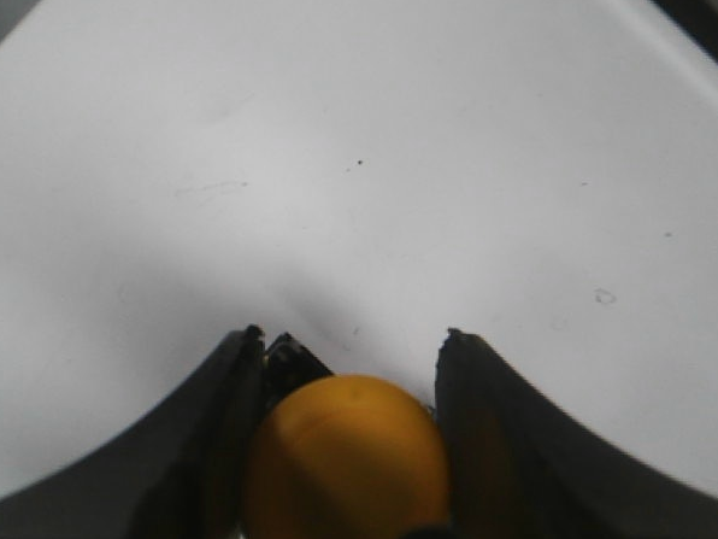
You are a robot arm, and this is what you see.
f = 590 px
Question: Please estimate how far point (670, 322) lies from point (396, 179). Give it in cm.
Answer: Estimated: 13.1 cm.

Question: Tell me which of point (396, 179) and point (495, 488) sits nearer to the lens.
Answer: That's point (495, 488).

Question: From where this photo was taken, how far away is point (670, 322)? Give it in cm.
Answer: 25.3 cm or so.

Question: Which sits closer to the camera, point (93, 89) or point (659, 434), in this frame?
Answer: Point (93, 89) is nearer the lens.

